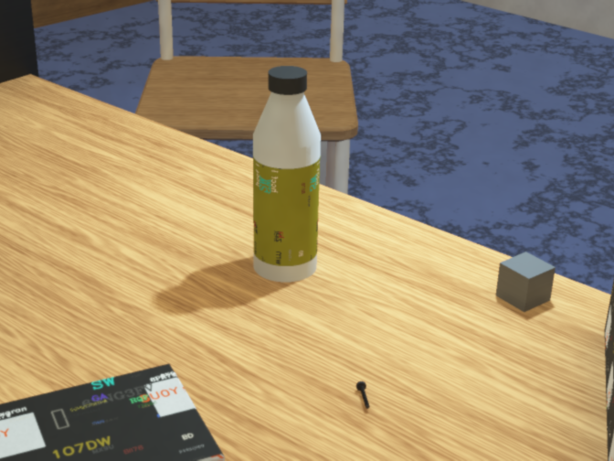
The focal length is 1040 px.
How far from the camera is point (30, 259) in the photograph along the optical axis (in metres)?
0.881

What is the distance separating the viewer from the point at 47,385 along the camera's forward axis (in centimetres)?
72.6

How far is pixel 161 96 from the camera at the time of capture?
6.981ft

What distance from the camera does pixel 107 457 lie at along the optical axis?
1.182 feet

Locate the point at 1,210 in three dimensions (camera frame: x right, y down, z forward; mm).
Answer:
(-282, -18, 959)

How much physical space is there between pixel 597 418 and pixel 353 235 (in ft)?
0.976

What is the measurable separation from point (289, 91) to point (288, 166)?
5.9cm

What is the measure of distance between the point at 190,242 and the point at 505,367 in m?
0.303

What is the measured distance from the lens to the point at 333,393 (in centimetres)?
72.6

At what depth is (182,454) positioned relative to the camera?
1.191 feet

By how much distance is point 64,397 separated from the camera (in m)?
0.390

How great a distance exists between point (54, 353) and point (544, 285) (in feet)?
1.249

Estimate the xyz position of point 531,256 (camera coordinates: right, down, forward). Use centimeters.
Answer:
(18.0, 2.1, 84.1)

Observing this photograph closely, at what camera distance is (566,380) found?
2.449ft

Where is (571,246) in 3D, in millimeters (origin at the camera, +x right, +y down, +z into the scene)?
(646, 39, 2563)

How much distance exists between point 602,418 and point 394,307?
0.188 m

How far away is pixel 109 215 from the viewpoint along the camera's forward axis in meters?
0.956
